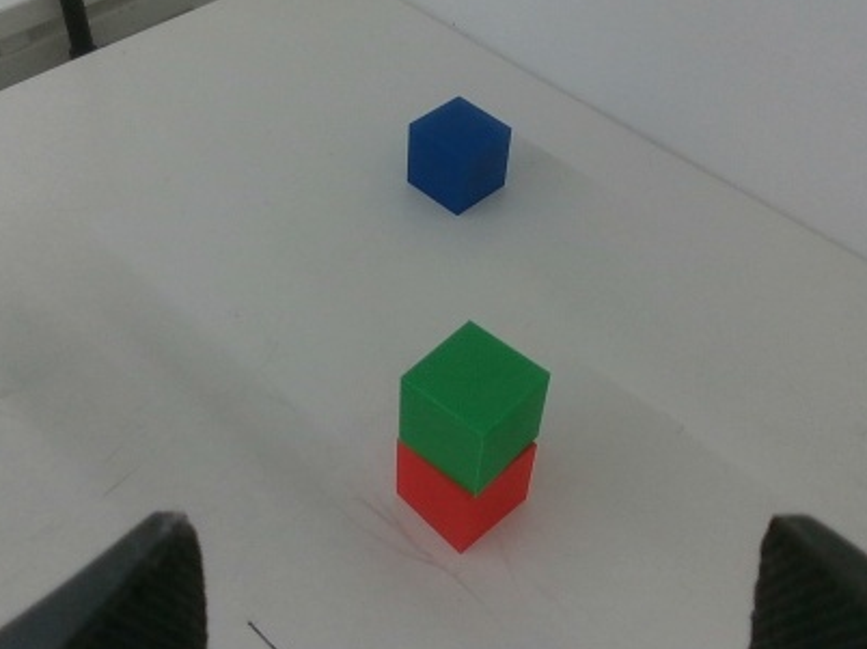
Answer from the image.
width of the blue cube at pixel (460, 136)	7.9 cm
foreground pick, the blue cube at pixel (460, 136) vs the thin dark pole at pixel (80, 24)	The blue cube
